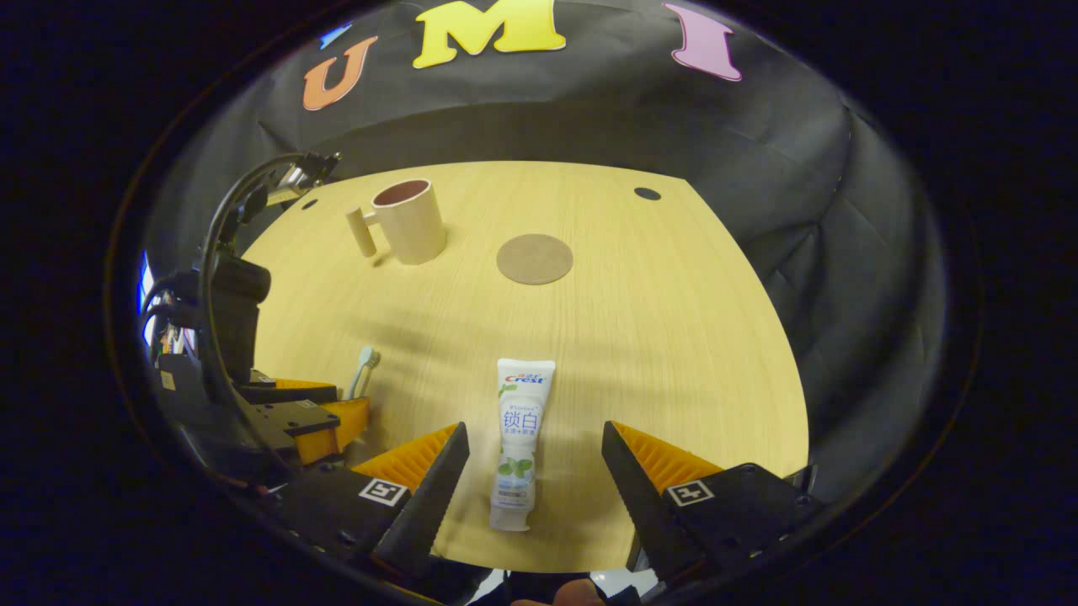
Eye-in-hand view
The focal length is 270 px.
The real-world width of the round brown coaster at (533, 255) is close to 0.091 m.
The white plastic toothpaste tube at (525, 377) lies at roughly 0.198 m from the camera.
